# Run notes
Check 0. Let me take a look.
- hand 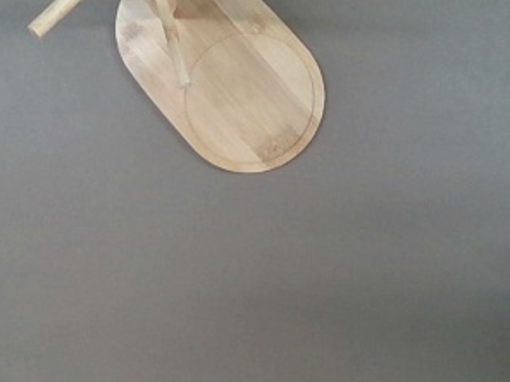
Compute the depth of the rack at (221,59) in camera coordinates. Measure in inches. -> 24.4 inches.
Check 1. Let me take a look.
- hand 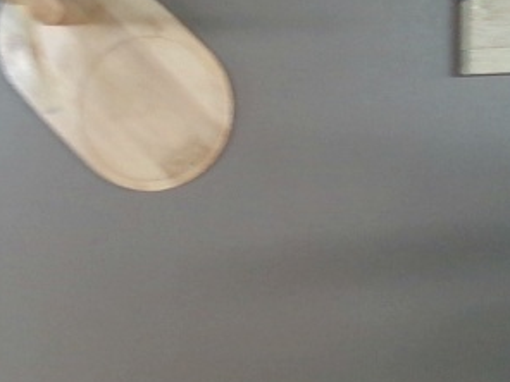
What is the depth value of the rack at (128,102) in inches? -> 21.8 inches.
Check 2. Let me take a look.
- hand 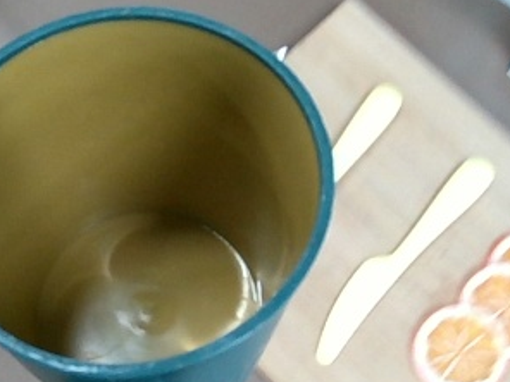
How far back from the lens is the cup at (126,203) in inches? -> 8.4 inches.
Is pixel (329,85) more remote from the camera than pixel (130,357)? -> Yep.
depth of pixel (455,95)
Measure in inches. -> 19.5 inches.
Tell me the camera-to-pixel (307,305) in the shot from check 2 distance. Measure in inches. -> 17.3 inches.
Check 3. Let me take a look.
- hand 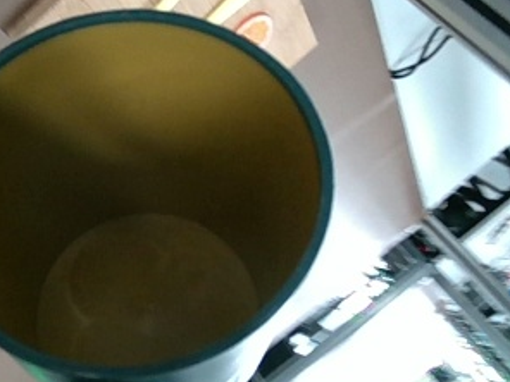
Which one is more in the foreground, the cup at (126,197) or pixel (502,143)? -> The cup at (126,197).
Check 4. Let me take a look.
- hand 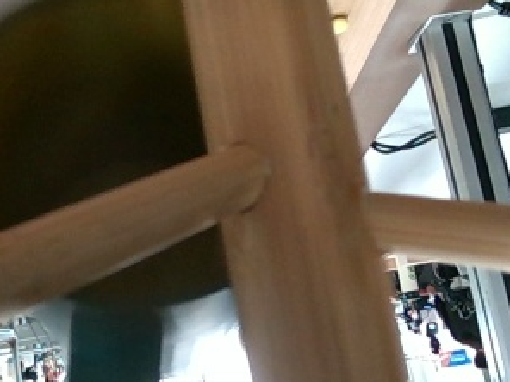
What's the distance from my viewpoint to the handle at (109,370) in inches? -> 4.9 inches.
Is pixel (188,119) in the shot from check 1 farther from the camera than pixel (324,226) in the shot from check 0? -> Nope.
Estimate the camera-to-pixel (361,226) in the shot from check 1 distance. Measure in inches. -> 23.6 inches.
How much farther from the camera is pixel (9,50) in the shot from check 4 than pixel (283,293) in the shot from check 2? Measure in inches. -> 0.8 inches.
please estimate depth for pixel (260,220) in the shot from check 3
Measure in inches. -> 7.2 inches.
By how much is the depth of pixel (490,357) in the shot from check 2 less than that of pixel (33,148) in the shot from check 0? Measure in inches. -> 6.8 inches.
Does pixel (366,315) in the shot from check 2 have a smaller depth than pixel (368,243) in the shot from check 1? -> Yep.
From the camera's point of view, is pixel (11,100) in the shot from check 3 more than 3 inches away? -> Yep.
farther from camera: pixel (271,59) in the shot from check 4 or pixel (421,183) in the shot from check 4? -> Pixel (421,183) in the shot from check 4.
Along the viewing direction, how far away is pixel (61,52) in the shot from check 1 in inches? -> 21.3 inches.
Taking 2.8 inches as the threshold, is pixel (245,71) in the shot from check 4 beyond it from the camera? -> Yep.
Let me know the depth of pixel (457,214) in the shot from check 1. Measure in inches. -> 23.9 inches.
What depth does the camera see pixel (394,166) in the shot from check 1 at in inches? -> 23.5 inches.
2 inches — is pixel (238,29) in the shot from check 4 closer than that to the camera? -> Nope.
